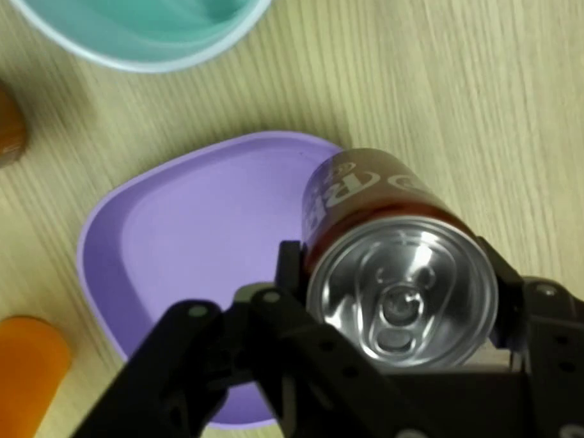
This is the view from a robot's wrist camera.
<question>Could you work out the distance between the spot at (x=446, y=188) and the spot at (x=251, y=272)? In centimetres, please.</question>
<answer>roughly 13.1 cm</answer>
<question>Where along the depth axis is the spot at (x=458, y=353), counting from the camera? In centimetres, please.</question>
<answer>roughly 13.3 cm</answer>
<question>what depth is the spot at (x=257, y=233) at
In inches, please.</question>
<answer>roughly 11.5 in</answer>
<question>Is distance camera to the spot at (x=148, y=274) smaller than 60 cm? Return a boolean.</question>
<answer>true</answer>
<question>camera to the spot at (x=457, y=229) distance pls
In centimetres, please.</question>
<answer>roughly 12.8 cm</answer>
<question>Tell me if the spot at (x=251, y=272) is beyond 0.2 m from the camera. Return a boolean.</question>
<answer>true</answer>
